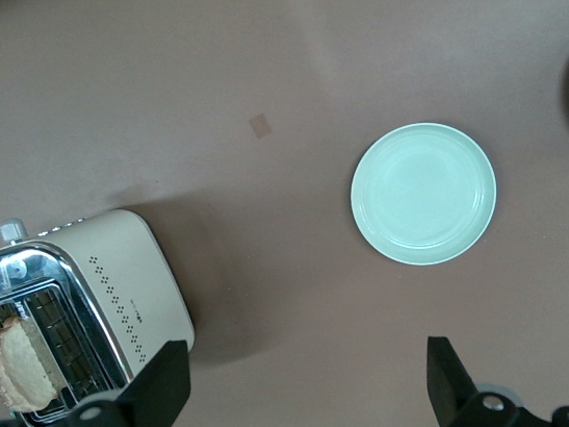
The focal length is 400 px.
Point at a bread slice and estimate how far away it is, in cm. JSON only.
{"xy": [23, 362], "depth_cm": 42.6}
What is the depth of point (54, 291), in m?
0.431
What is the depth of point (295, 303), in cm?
61.9
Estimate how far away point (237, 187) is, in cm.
58.9
